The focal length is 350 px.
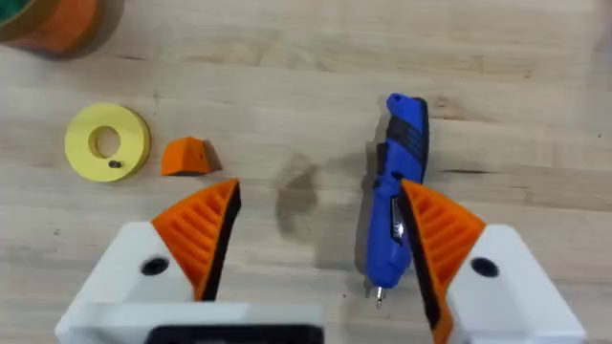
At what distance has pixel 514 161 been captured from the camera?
1.327 ft

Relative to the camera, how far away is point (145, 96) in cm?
40.7

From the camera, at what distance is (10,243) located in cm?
40.2

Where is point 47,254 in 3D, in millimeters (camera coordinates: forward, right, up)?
(401, -302, -102)

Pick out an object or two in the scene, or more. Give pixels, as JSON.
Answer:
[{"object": "blue cylindrical electric screwdriver", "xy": [397, 191]}, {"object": "flat yellow ring-shaped disc", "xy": [106, 141]}]

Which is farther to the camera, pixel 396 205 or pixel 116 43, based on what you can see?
pixel 116 43

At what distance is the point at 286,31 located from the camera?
1.346 feet

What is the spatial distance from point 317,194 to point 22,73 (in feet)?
1.226

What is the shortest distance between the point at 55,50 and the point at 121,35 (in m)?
0.069

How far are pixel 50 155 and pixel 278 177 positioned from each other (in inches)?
10.49

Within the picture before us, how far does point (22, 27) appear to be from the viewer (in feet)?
1.057

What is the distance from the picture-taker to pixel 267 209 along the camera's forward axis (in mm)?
403

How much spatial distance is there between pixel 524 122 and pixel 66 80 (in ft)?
1.760

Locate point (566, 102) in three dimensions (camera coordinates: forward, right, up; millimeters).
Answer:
(407, 299, 75)

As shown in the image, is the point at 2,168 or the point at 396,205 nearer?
the point at 396,205

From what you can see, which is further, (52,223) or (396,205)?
(52,223)

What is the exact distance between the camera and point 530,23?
1.346 ft

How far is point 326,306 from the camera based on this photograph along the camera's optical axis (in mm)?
400
